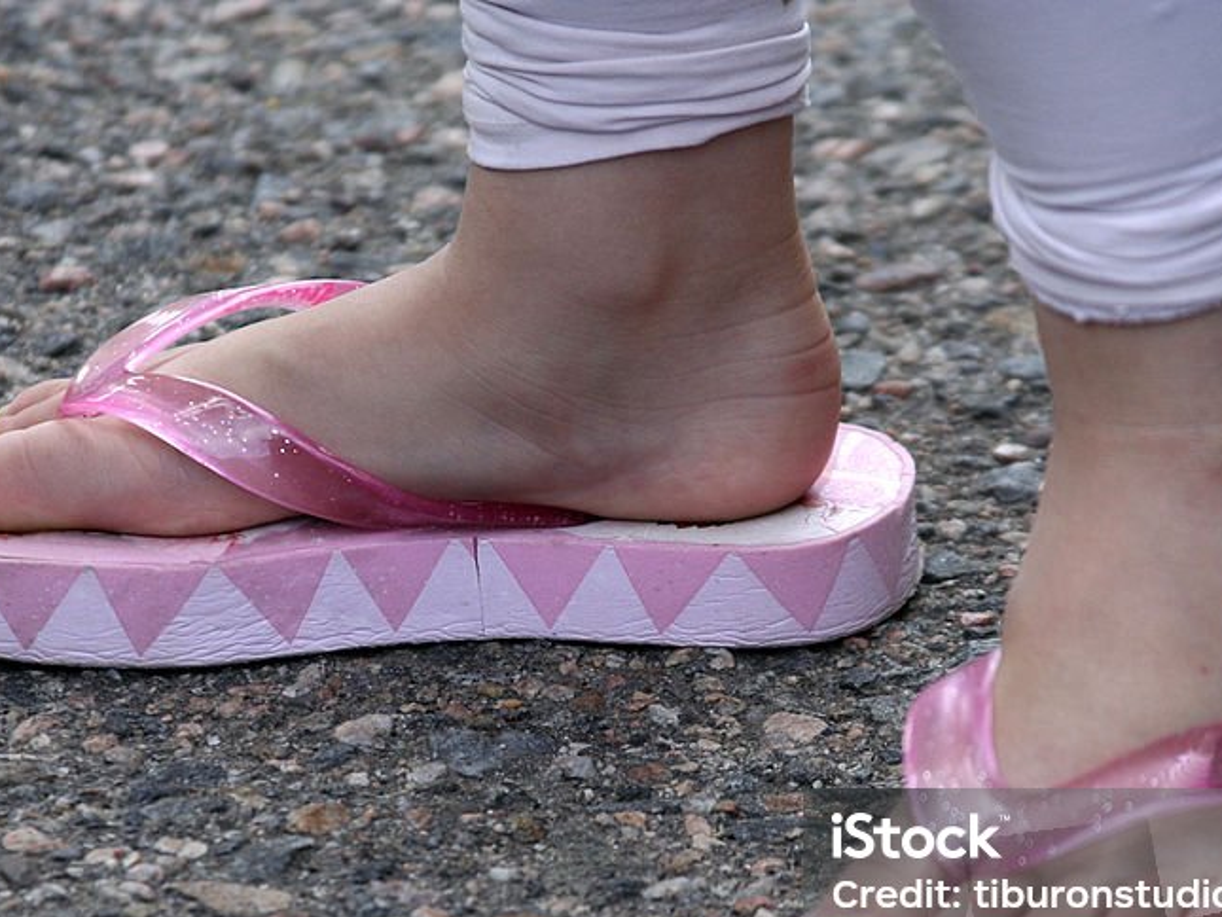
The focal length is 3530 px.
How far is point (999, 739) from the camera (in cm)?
54.3
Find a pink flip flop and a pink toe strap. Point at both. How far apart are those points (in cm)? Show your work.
Pink flip flop: at (383, 552), depth: about 64.4 cm
Pink toe strap: at (256, 427), depth: about 64.3 cm
Difference in the image plane: about 3.2 cm
Depth difference = 64.4 - 64.3 = 0.1 cm
Total distance = sqrt(difference in the image plane^2 + depth difference^2) = sqrt(3.2^2 + 0.1^2) = 3.2 cm
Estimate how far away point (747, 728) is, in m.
0.63
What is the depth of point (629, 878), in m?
0.58
